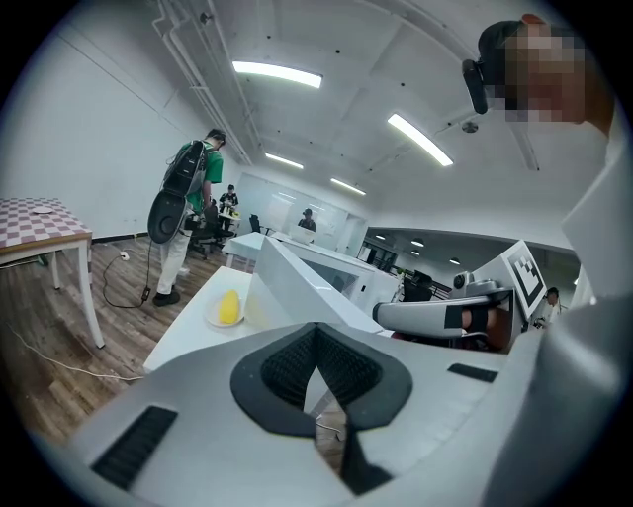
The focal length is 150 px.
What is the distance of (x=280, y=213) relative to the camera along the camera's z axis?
521.0 cm

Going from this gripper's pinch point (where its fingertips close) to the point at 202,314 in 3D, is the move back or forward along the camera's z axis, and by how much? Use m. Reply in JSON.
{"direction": "forward", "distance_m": 0.225}

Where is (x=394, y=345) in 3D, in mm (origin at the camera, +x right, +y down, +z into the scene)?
(43, 51, 67)

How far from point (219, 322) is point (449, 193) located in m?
4.42

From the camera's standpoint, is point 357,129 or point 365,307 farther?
point 357,129

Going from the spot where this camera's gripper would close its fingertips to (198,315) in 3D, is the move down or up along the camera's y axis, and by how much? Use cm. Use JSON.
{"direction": "down", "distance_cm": 12.4}

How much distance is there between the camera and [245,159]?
4.51 metres

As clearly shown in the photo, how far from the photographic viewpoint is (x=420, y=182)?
11.510 ft

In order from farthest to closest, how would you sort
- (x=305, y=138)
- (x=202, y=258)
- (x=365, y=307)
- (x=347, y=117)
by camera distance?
(x=305, y=138)
(x=347, y=117)
(x=202, y=258)
(x=365, y=307)

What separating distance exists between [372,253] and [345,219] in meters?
2.13

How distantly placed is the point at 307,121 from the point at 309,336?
4.56 m

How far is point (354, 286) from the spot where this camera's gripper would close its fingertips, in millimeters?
398

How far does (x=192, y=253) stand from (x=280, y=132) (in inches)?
168.43

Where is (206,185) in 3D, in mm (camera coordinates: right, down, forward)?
(-964, -573, 1095)

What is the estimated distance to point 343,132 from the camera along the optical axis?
3.17 m

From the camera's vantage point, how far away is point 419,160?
9.621 feet

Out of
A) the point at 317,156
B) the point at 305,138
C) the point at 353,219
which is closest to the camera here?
the point at 305,138

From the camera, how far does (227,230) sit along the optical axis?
3383 mm

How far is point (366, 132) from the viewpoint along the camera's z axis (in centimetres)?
288.8

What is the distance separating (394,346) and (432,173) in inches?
186.79

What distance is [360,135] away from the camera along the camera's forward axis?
120.52 inches

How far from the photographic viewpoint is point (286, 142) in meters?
4.34

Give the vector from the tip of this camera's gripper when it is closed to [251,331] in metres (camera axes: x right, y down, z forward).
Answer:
(-0.177, 0.164, 0.245)

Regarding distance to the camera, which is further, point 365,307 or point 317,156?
point 317,156

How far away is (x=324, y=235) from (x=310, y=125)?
3616 millimetres

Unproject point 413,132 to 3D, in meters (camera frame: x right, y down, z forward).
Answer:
(1.316, -1.571, 1.460)

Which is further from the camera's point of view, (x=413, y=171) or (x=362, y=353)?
(x=413, y=171)
